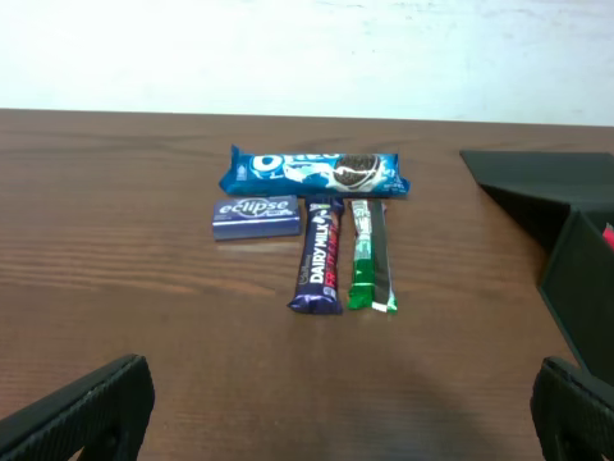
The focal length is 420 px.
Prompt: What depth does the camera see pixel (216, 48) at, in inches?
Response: Estimated at 23.4in.

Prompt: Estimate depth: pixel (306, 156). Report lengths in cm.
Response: 42.5cm.

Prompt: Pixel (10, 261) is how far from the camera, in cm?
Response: Its depth is about 37.5cm.

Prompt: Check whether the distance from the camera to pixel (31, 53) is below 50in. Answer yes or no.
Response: Yes

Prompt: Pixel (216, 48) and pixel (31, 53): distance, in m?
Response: Somewhere around 0.266m.

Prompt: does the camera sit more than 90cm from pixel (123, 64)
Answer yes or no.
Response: No

